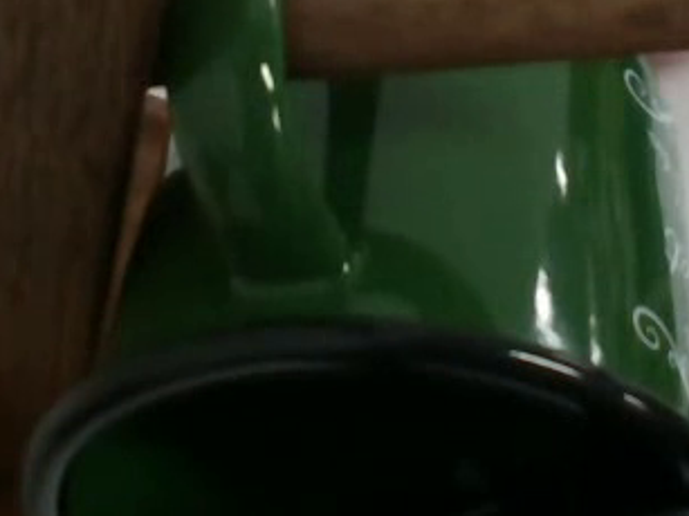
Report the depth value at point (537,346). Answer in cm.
14.0cm.

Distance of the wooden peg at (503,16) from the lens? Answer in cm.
14.3cm.

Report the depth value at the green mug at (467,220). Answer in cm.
15.1cm.

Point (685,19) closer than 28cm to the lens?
Yes.

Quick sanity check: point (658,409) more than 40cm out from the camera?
No.

